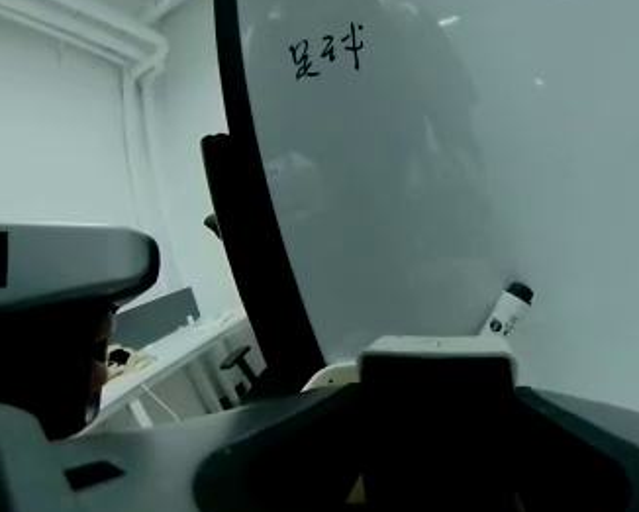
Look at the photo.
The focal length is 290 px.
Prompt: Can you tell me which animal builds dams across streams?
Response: Beavers build dams across streams.

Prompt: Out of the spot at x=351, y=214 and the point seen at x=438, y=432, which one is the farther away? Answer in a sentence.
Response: Between the spot at x=351, y=214 and the point seen at x=438, y=432, the more distant from the lens is the spot at x=351, y=214.

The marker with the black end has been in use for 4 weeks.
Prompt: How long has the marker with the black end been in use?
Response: 4 weeks

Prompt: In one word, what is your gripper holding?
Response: Marker

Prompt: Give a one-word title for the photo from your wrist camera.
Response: Whiteboard

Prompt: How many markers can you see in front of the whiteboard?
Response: There is one marker.

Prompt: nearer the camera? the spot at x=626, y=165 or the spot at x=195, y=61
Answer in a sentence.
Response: Between the spot at x=626, y=165 and the spot at x=195, y=61, the one that comes first in depth is the spot at x=626, y=165.

